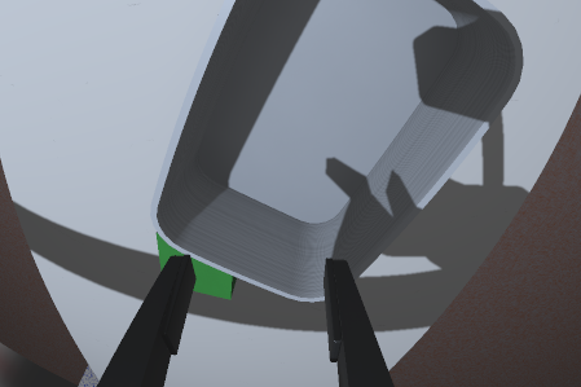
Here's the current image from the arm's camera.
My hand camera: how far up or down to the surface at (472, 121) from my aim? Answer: up: 1.0 inches
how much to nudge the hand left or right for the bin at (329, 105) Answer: right: 1.3 inches
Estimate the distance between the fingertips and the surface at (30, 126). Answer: 11.1 inches
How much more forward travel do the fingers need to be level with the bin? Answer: 5.2 inches
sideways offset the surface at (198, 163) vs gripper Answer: left: 2.3 inches
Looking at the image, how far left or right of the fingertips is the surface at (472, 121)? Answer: right: 3.7 inches
